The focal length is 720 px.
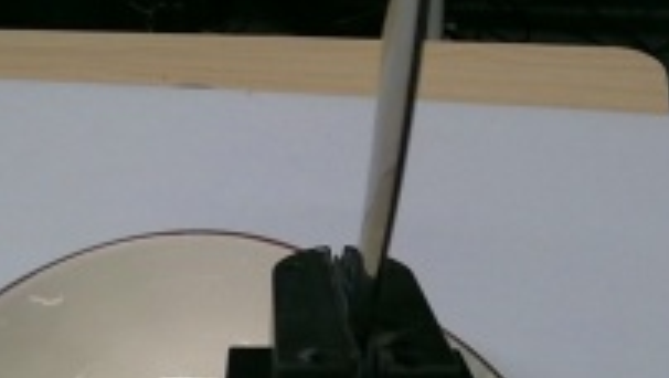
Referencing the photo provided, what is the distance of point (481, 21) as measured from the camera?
6.042ft

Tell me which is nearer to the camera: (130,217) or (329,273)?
(329,273)

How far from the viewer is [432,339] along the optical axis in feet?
0.265

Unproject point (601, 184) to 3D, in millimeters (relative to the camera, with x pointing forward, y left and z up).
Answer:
(294, -103, 1)

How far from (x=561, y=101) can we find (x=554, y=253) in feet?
0.445

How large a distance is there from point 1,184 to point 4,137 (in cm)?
4.1

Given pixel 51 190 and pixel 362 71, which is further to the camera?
pixel 362 71

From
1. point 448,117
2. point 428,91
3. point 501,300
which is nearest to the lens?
point 501,300

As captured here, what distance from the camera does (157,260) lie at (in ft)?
0.579

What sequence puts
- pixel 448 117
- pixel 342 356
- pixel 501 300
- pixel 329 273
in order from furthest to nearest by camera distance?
pixel 448 117
pixel 501 300
pixel 329 273
pixel 342 356

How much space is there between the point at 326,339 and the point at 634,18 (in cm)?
190.6

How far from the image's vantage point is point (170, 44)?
1.514 feet

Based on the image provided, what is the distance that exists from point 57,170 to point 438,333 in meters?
0.285

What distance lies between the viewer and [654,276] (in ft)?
0.838

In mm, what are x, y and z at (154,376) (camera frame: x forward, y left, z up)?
(182, 47, -49)

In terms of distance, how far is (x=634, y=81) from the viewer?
392 mm

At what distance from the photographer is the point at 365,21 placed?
1869 millimetres

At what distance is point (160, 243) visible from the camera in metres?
0.177

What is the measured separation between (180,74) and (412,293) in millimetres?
363

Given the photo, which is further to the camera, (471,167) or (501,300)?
(471,167)

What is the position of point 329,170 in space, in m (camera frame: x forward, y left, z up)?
(0.312, 0.003, 0.007)

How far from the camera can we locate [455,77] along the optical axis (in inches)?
15.85

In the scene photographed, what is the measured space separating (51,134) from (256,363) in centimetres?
30.1
